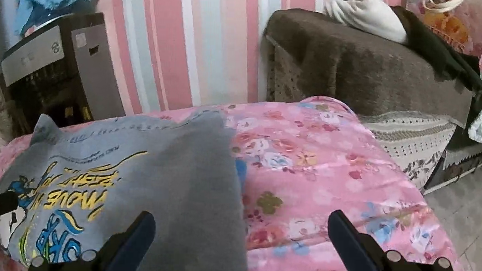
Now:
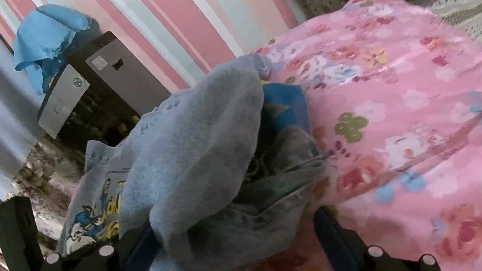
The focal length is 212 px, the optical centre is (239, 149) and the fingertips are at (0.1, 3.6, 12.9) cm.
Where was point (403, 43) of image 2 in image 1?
[333, 153]
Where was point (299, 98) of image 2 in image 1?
[243, 172]
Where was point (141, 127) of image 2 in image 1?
[100, 129]
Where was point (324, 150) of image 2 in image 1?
[245, 212]
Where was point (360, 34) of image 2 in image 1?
[303, 132]
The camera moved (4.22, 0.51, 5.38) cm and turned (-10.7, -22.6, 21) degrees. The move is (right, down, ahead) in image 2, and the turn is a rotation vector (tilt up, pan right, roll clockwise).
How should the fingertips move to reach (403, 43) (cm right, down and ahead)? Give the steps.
In image 1: (333, 153)
Lens distortion: too large to triangulate
Depth ≈ 15.3 cm
Right of the camera ≈ 17.5 cm
Down from the camera ≈ -11.4 cm
Offset = (right, down, depth) - fingertips = (17.5, -11.4, 15.3) - (0.1, 3.6, 12.9) = (17.4, -15.0, 2.4) cm
If I closed now, would that point be between the fingertips? no
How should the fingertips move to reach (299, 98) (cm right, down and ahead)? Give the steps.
In image 1: (243, 172)
Lens distortion: too large to triangulate
Depth ≈ 16.0 cm
Right of the camera ≈ 4.7 cm
Down from the camera ≈ -4.1 cm
Offset = (right, down, depth) - fingertips = (4.7, -4.1, 16.0) - (0.1, 3.6, 12.9) = (4.6, -7.7, 3.1) cm
If I closed now, would that point be between the fingertips? no
